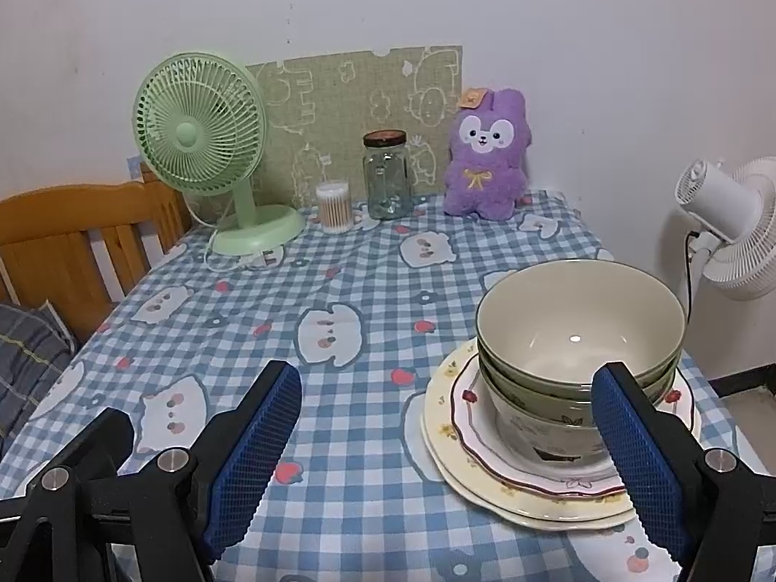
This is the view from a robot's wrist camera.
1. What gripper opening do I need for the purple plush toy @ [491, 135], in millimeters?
119 mm
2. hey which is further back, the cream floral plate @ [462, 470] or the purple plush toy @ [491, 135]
The purple plush toy
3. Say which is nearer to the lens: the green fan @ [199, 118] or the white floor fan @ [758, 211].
The green fan
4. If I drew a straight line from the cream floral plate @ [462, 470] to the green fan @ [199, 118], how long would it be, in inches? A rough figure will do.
21 in
